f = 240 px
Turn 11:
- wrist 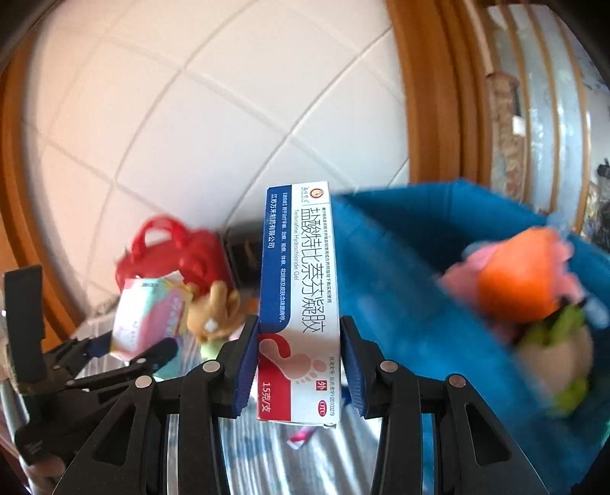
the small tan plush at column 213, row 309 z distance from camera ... 419mm
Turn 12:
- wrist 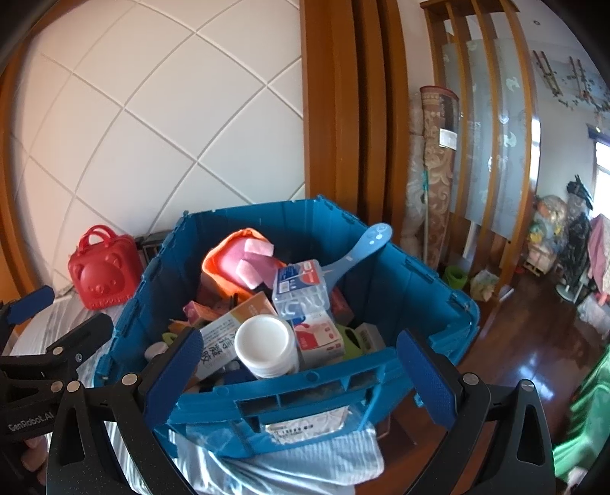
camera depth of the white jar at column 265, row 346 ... 162mm
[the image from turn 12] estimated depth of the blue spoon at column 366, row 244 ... 377mm
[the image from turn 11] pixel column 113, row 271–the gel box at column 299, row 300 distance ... 897mm
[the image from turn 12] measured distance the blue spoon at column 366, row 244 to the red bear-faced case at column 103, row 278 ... 803mm
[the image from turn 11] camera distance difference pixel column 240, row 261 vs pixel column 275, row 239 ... 540mm
